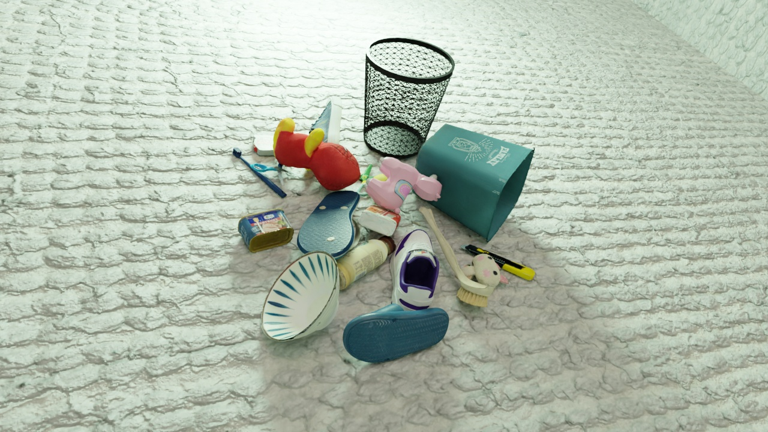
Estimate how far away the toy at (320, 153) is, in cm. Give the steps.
Edges: (274, 132), (359, 177)
Actual size across the view ~ 21.9 cm
Size in the image = sqrt((359 - 274)**2 + (177 - 132)**2) = 96 px
Focal length ~ 550 px
Depth = focal length * actual size / size in the image = 550 * 21.9 / 96 = 125.5 cm
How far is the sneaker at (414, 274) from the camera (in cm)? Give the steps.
Edges: (415, 229), (414, 310)
Actual size across the view ~ 16.1 cm
Size in the image = sqrt((415 - 414)**2 + (310 - 229)**2) = 81 px
Depth = focal length * actual size / size in the image = 550 * 16.1 / 81 = 109.3 cm
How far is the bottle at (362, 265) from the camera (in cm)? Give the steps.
Edges: (339, 276), (393, 240)
Actual size across the view ~ 13.1 cm
Size in the image = sqrt((393 - 339)**2 + (276 - 240)**2) = 65 px
Depth = focal length * actual size / size in the image = 550 * 13.1 / 65 = 110.8 cm
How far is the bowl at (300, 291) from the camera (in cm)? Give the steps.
Edges: (304, 254), (303, 337)
Actual size across the view ~ 14.6 cm
Size in the image = sqrt((304 - 303)**2 + (337 - 254)**2) = 83 px
Depth = focal length * actual size / size in the image = 550 * 14.6 / 83 = 96.7 cm
